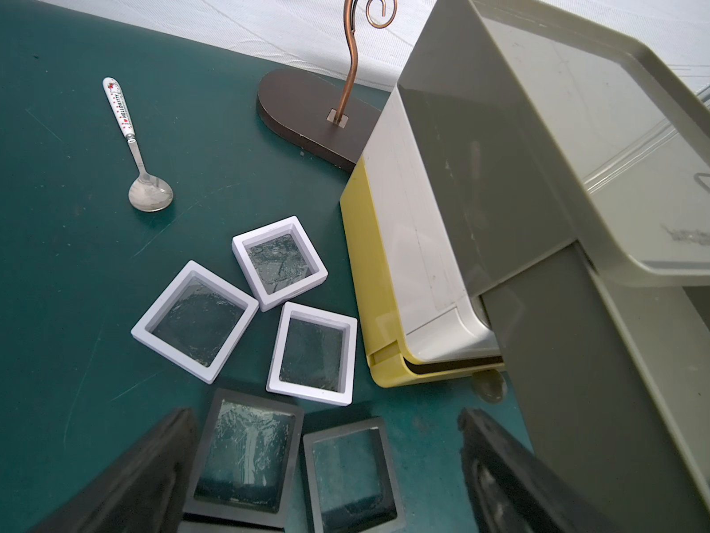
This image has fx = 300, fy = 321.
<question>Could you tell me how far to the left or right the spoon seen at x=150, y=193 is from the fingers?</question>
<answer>About 16.3 centimeters to the left.</answer>
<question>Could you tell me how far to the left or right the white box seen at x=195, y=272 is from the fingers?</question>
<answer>About 11.3 centimeters to the left.</answer>
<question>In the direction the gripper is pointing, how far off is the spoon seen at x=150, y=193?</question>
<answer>Still 20.7 centimeters.</answer>
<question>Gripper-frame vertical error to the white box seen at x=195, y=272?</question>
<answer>The gripper should go 3.6 centimeters down.</answer>
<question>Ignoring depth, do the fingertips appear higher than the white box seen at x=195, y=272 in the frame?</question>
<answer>No.</answer>
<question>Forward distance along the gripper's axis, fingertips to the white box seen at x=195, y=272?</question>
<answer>15.9 centimeters or so.</answer>
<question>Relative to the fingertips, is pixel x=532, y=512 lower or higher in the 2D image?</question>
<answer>Pixel x=532, y=512 is lower in the 2D image.</answer>
